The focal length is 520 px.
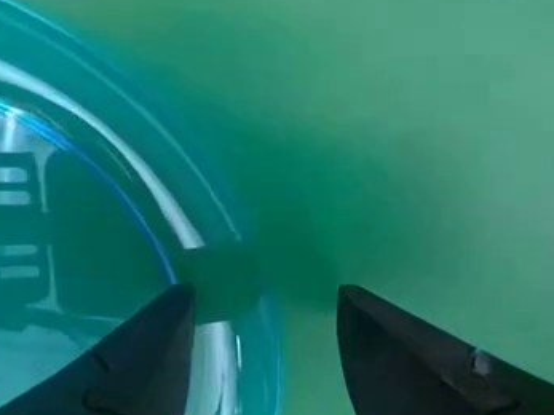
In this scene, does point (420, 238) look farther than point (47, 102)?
Yes

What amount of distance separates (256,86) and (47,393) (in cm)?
7.1

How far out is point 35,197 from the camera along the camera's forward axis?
0.102 metres

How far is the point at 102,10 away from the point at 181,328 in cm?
6.2

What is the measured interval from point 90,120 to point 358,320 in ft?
0.211

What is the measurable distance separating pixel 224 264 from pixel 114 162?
3.2 centimetres

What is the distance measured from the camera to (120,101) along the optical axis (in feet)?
0.333

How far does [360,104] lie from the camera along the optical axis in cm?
11.2

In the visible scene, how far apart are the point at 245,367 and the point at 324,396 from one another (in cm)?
2.2

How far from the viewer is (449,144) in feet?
0.387

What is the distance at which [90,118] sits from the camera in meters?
0.101

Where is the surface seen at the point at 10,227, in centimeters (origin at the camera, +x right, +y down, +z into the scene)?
(-5.6, 0.4, 10.3)

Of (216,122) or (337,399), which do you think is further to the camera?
(337,399)

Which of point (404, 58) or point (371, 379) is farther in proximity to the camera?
point (404, 58)

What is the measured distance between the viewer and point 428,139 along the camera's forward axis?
0.117 metres

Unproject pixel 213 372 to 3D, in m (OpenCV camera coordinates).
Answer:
(-0.015, 0.038, 0.118)

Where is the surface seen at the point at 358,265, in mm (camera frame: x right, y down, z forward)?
(18, 13, 121)

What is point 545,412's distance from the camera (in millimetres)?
61

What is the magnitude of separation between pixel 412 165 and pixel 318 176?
21 mm

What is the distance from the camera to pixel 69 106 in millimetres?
99

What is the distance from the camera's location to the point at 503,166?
12.2 cm
